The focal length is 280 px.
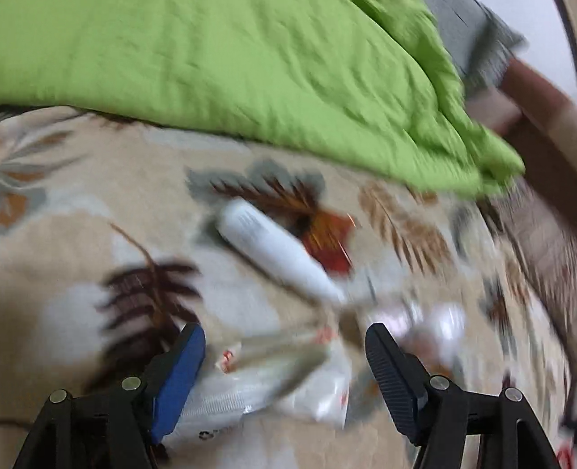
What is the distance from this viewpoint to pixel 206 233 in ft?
0.636

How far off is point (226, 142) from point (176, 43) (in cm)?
13.3

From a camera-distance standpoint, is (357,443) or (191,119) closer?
(357,443)

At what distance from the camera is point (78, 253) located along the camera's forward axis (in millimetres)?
128

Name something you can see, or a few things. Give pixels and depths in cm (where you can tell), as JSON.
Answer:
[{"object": "flat clear plastic wrapper", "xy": [269, 387]}, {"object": "crumpled clear bag", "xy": [430, 323]}, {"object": "red wrapper", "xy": [329, 236], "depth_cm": 20.5}, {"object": "white tube", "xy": [273, 248], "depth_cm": 18.2}]

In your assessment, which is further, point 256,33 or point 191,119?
point 256,33

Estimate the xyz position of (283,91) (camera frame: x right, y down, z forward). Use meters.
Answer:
(-0.006, -0.178, 0.310)

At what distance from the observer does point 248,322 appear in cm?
16.2

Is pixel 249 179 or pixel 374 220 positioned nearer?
pixel 249 179

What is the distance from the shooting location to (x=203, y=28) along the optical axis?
23.6cm

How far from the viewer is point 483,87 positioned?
0.641 meters

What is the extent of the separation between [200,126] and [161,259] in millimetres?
174

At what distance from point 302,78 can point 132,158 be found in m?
0.254

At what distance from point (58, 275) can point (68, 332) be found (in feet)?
0.110

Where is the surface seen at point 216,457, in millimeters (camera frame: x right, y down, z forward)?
(-36, 110, 100)

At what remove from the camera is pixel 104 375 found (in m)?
0.100

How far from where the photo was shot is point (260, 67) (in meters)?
0.291

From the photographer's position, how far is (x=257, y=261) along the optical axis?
185 mm
